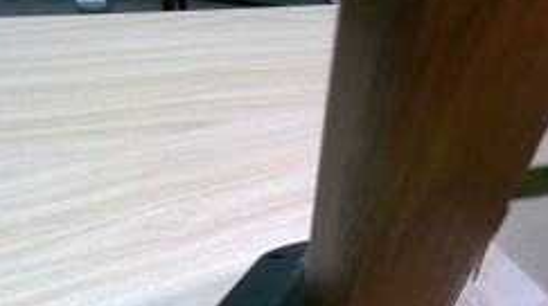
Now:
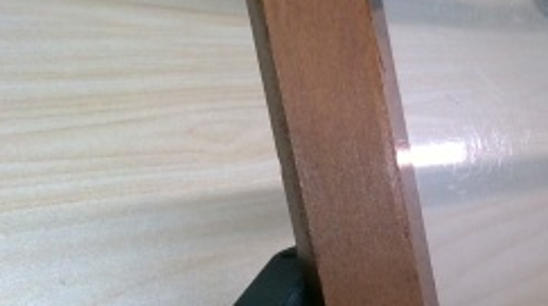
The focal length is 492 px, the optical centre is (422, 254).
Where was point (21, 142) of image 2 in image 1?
[13, 259]
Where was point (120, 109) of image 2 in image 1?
[88, 218]
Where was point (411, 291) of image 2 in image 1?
moved
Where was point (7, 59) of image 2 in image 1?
out of view
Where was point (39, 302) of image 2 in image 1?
out of view
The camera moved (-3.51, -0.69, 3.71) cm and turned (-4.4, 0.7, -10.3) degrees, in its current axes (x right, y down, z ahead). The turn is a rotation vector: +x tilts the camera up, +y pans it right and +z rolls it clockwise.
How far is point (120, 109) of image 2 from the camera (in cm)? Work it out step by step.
In image 1: (88, 218)
Lens distortion: small
With the camera's turn undone = (88, 218) rotated by (4.4, -0.7, 10.3) degrees = (90, 118)
Shift in x = 90 − 120 = -30 px
Pixels from centre = 90 − 422 = -332 px
Depth = (focal length × move right − pixels from centre × move ahead) / shift = (492 × (-3.51) − (-332) × 3.71) / (-30) = (-1726.92 − (-1231.72)) / (-30) = -495.2 / (-30) = 16.5 cm
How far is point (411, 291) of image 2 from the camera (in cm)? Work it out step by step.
In image 1: it moved, so can't triangulate
Estimated depth ≈ 7.8 cm
